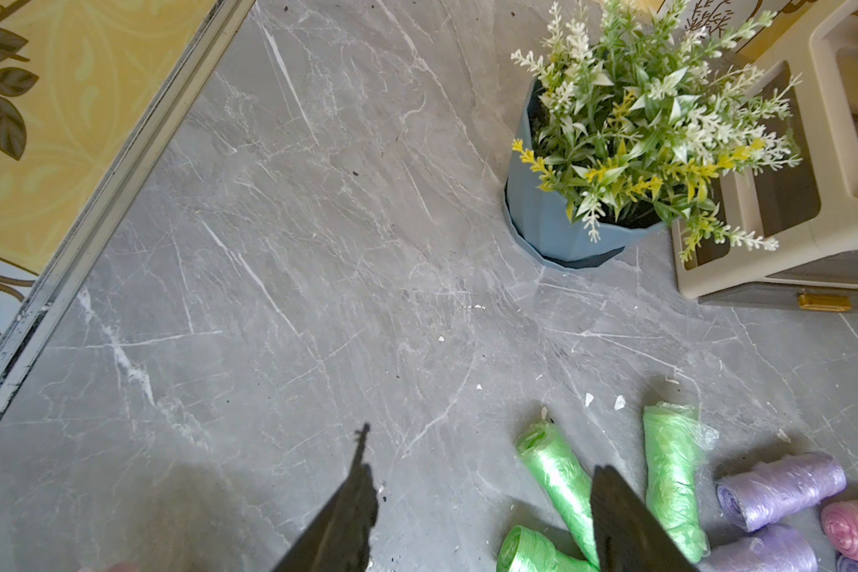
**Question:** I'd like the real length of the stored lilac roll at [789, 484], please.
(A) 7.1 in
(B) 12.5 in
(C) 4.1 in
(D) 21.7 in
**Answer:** (C) 4.1 in

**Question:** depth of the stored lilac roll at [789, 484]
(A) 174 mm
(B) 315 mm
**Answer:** (B) 315 mm

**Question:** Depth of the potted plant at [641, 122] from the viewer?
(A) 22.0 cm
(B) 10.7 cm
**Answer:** (A) 22.0 cm

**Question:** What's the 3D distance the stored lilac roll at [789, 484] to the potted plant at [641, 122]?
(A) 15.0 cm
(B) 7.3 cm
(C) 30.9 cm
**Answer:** (C) 30.9 cm

